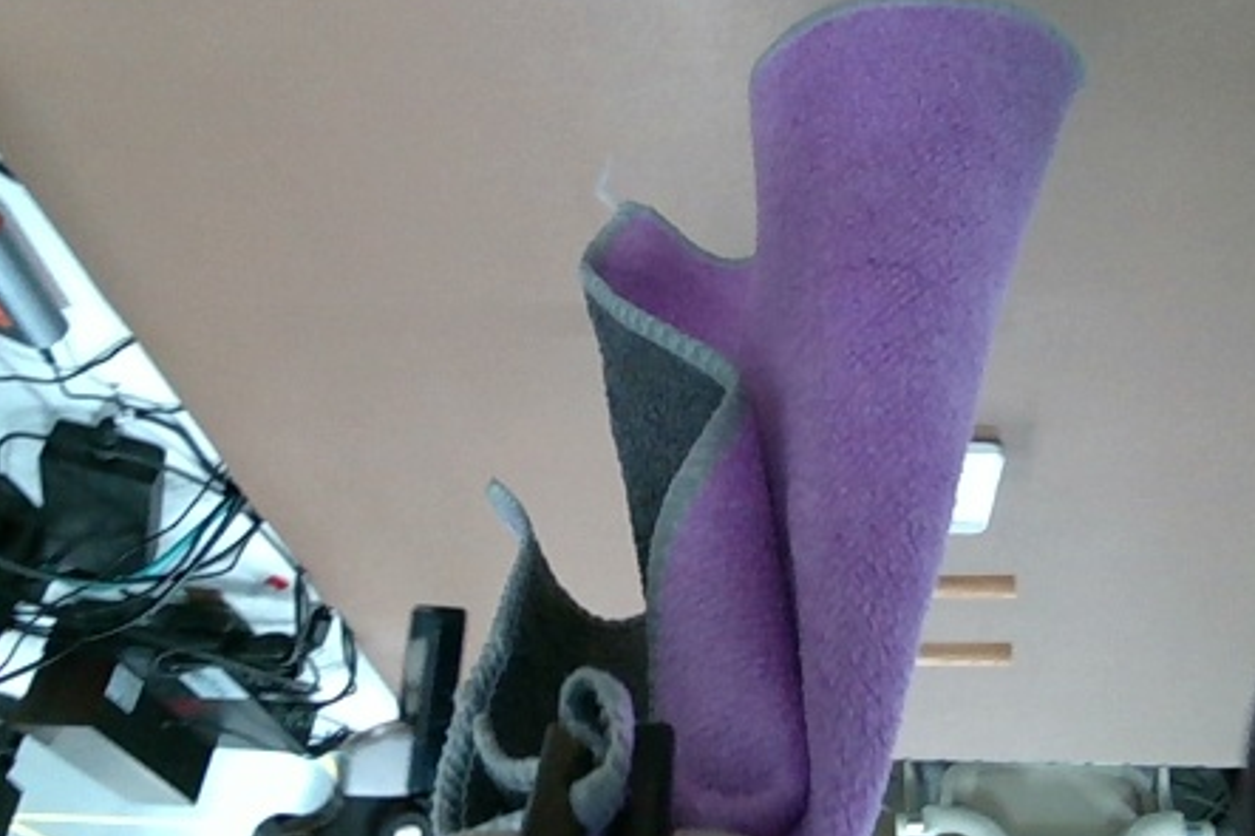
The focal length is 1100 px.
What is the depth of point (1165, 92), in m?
0.481
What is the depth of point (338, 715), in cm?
109.6
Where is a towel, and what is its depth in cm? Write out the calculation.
Location: (794, 383)
Endpoints: (603, 368), (958, 466)
Apparent size = sqrt((958 - 603)^2 + (466 - 368)^2) = 368 px
True size: about 6.5 cm
Distance from the camera = focal length * true size / apparent size = 1100 * 6.5 / 368 = 19.4 cm
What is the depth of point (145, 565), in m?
0.871
